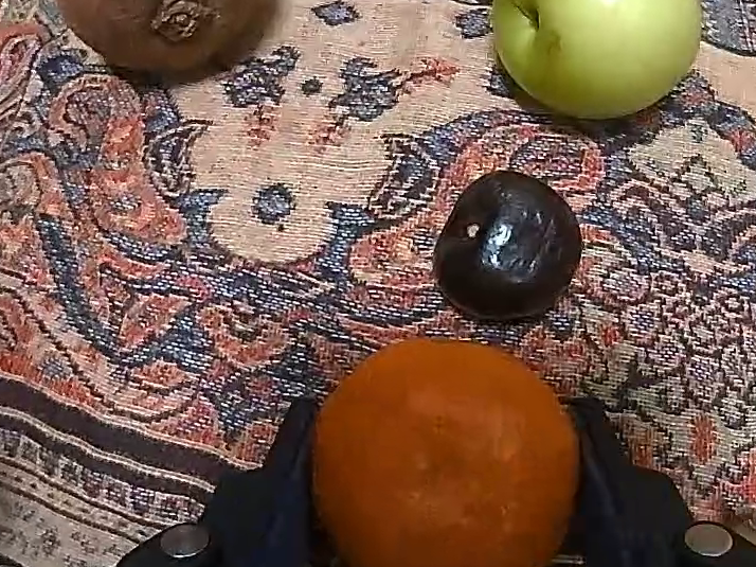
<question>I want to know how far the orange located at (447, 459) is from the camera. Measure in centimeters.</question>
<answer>about 9.0 cm</answer>
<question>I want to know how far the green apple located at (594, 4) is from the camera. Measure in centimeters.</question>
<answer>about 12.6 cm</answer>
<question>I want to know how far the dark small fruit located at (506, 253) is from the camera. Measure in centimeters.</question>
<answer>about 12.2 cm</answer>
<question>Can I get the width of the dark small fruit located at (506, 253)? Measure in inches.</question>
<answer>about 1.0 in</answer>
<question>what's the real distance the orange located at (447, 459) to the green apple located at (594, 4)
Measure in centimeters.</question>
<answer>about 9.3 cm</answer>
